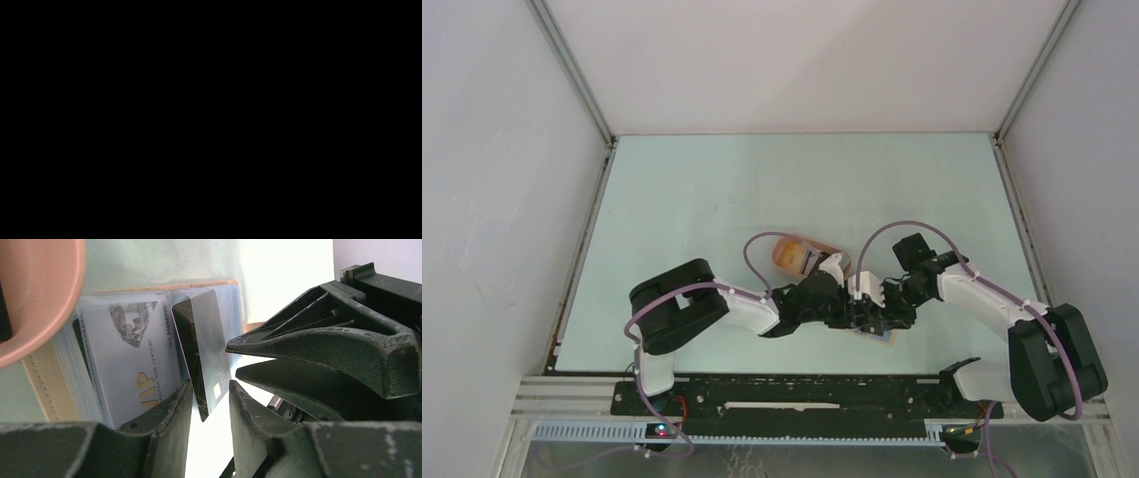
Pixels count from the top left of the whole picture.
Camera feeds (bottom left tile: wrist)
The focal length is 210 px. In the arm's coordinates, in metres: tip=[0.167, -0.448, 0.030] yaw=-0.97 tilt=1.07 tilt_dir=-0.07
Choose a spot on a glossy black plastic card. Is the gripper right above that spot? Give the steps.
Glossy black plastic card: at (201, 353)
Spot straight below the gripper: (198, 382)
Error right in the image ≈ 0.003 m
Error up in the image ≈ 0.020 m
Image right, in the arm's axes = (cos(yaw), sin(yaw)) = (cos(-0.97), sin(-0.97)) = (0.565, -0.825)
Image up, in the arm's axes = (-sin(yaw), cos(yaw)) = (0.825, 0.565)
Move = error right · image right + error up · image up = 0.003 · (0.565, -0.825) + 0.020 · (0.825, 0.565) = (0.018, 0.009) m
New position = tip + move = (0.167, -0.448) + (0.018, 0.009) = (0.185, -0.439) m
Length of the move = √(0.018² + 0.009²) = 0.02012 m
Lined up (within 0.02 m)? 0.02012 ≥ 0.02, so no
